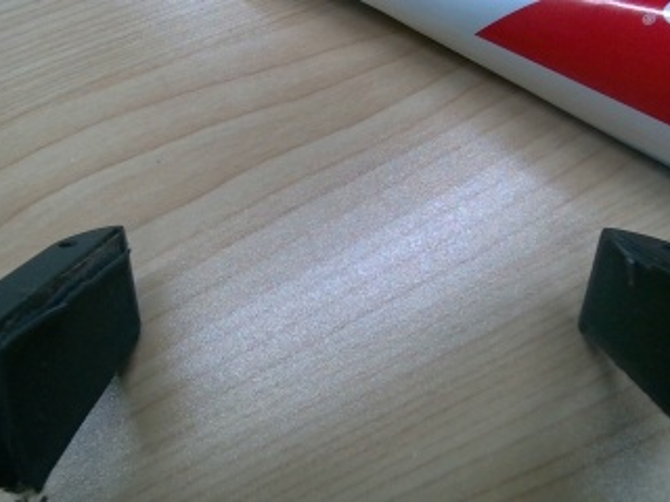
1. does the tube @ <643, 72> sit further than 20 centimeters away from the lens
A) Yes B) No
B) No
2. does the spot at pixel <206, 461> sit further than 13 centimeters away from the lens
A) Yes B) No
B) No
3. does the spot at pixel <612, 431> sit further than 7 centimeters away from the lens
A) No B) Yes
B) Yes
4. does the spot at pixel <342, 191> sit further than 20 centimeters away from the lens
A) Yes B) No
B) No
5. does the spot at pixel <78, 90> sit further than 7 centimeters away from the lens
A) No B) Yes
B) Yes
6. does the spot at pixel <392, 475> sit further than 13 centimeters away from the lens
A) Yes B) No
B) No
